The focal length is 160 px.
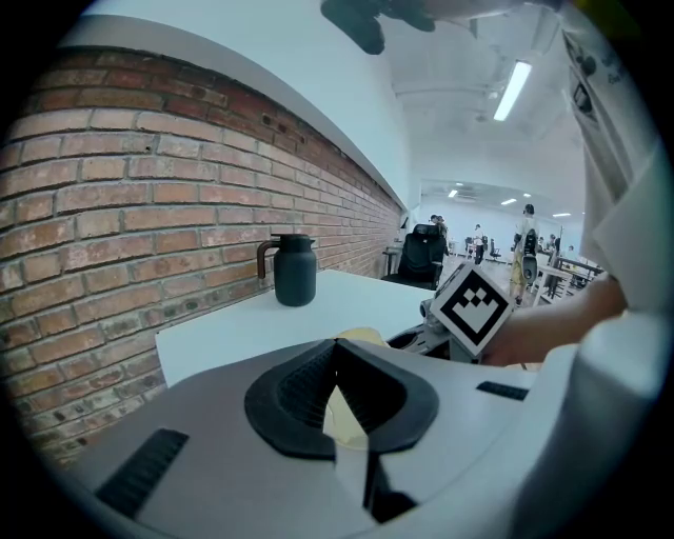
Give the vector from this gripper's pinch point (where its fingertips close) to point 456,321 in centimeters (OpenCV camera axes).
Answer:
(10.0, -0.3, 0.8)

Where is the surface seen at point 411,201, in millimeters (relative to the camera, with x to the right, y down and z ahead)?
(1581, -1352, 3008)

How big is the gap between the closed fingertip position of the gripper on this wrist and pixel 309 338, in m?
0.267

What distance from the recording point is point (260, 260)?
1.396ft

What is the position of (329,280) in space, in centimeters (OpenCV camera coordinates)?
(-3.0, 6.6, 72.1)

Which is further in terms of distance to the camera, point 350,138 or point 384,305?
point 350,138

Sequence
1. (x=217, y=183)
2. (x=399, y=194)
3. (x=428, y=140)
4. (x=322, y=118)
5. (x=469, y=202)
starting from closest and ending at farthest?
(x=217, y=183) < (x=322, y=118) < (x=399, y=194) < (x=428, y=140) < (x=469, y=202)

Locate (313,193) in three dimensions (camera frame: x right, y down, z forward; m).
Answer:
(-0.103, -0.339, 0.695)

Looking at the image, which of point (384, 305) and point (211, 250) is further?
point (384, 305)

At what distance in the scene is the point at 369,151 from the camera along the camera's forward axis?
0.838m

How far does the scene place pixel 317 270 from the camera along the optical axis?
32.74 inches

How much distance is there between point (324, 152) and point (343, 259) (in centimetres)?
66.2

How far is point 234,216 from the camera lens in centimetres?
41.0

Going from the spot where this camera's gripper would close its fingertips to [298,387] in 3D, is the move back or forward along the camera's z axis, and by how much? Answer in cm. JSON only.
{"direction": "back", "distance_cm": 4.0}

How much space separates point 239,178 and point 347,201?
0.707 metres

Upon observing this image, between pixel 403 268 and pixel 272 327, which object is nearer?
pixel 272 327

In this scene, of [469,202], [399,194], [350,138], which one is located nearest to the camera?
[350,138]

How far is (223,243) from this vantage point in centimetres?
39.8

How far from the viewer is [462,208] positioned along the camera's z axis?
364.3cm

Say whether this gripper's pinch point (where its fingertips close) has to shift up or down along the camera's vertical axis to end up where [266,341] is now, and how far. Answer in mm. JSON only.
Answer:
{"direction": "down", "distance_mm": 114}

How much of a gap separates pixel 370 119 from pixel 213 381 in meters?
1.264

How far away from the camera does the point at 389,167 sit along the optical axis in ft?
4.162

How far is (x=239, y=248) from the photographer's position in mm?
446

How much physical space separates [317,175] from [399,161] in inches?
61.12

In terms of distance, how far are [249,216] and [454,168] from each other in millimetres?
3751

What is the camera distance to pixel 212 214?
0.353 meters

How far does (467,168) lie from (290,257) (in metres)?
3.825
